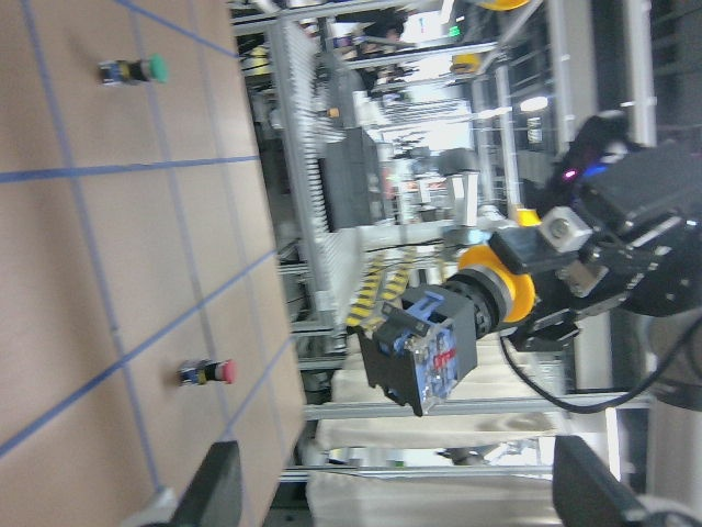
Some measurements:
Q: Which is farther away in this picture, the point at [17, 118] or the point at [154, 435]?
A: The point at [154, 435].
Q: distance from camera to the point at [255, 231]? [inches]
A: 48.5 inches.
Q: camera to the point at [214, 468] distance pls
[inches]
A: 5.0 inches.
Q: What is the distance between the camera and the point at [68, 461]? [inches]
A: 23.5 inches.
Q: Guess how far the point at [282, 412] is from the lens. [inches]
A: 50.3 inches.
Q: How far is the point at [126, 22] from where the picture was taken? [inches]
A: 31.5 inches.
